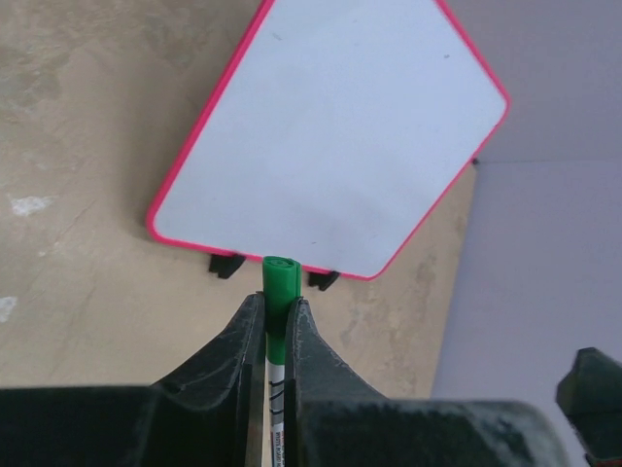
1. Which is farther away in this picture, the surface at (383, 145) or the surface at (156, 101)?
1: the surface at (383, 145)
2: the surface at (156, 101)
1
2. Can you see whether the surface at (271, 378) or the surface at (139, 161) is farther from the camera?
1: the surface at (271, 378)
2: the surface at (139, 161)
2
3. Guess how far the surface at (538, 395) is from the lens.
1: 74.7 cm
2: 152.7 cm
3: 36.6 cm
1
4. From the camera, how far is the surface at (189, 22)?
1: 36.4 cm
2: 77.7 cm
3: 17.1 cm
1
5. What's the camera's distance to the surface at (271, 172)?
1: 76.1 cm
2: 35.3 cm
2
